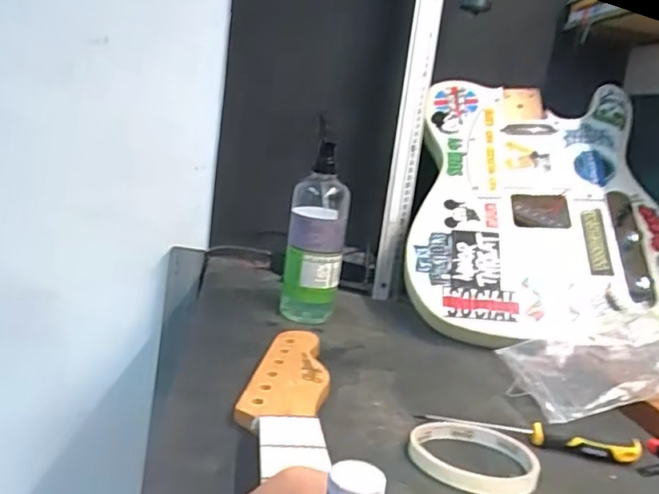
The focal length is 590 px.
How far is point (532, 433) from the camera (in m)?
0.476
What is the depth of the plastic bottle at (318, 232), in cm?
68.8
